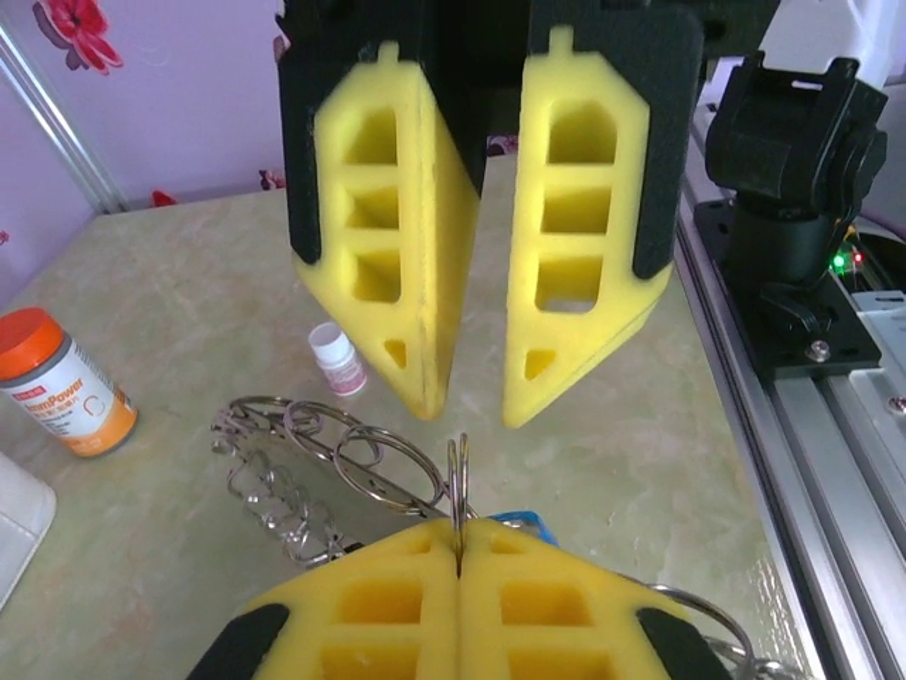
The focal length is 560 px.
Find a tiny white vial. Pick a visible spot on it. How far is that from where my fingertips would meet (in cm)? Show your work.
Where the fingertips would meet: pixel (459, 513), depth ≈ 9.5 cm
Tiny white vial: pixel (334, 353), depth ≈ 38.3 cm
Forward = object depth − fingertip depth = 38.3 − 9.5 = 28.8 cm
Right of the fingertips ≈ -8.3 cm
Down from the fingertips ≈ -2.0 cm
Distance = √(forward² + right² + down²) = √(28.8² + (-8.3)² + (-2.0)²) = 30.0 cm
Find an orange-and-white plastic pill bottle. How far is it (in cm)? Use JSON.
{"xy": [48, 374], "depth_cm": 36.2}
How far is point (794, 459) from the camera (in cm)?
31.2
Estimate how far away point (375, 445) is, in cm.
36.7
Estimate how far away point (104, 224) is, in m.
0.735
